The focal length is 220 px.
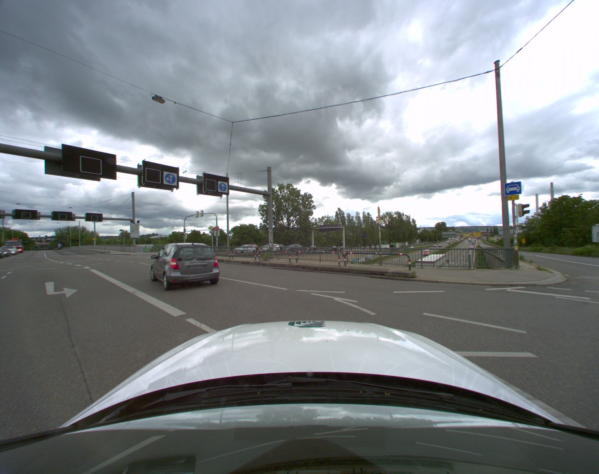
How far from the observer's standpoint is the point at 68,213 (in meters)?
32.3

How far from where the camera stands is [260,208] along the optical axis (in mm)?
63965

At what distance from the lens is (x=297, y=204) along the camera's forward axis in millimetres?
64694

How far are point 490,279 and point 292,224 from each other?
55.9 m

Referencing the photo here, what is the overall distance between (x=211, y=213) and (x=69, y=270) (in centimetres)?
1839

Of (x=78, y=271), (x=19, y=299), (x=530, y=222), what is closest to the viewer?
(x=19, y=299)

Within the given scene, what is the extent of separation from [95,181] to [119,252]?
39.8 m

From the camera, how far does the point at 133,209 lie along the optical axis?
38409mm

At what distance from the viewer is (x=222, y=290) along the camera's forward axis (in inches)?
295

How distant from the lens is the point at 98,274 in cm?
1253

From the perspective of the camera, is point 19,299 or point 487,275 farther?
point 487,275

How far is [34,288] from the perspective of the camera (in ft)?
29.2

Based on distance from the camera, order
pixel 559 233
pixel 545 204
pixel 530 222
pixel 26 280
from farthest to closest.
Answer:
pixel 530 222
pixel 545 204
pixel 559 233
pixel 26 280

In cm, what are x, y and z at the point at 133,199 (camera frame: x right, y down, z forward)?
(-2920, -614, 3851)

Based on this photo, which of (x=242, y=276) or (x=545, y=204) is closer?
(x=242, y=276)

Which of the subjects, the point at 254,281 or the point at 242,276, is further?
the point at 242,276

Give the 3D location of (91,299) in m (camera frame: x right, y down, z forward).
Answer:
(-6.19, 1.84, 6.53)

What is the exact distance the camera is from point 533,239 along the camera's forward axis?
242 ft

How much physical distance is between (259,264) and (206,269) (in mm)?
7374

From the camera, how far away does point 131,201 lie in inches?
1505

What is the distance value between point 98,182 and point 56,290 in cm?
587

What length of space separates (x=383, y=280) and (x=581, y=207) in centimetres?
7258

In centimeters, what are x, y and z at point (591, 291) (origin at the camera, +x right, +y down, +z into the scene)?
(818, 156, 637)
